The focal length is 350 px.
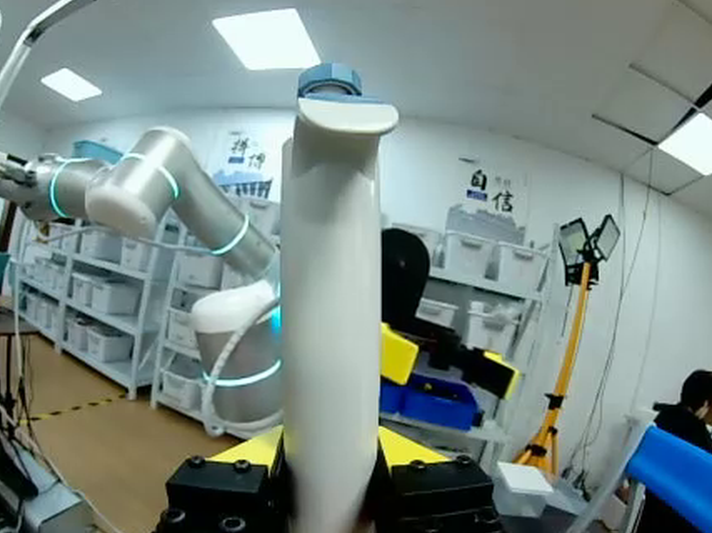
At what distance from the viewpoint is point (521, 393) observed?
176.7cm

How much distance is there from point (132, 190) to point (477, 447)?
2455mm

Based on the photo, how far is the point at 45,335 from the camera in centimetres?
256.4

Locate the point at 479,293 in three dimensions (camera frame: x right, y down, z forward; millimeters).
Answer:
(806, 166, 2195)

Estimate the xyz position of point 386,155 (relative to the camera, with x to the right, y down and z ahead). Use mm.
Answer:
(236, -856, 2617)

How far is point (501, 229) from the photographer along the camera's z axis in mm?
2393

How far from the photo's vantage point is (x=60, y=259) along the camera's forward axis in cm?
282.0

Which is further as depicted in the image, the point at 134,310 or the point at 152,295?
the point at 134,310

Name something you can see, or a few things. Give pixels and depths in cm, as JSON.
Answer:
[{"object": "pipette", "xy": [335, 330], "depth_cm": 7.7}]

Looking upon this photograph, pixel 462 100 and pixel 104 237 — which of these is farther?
pixel 104 237

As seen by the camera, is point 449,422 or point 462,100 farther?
point 462,100

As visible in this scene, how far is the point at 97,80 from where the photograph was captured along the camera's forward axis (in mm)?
2431

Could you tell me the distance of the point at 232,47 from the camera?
2.00 meters

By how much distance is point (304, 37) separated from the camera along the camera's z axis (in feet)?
6.12

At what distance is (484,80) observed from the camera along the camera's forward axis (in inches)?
77.32

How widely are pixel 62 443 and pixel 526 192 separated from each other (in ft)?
11.23

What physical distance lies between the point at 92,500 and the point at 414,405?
66.10 inches

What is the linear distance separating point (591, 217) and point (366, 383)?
2908 mm
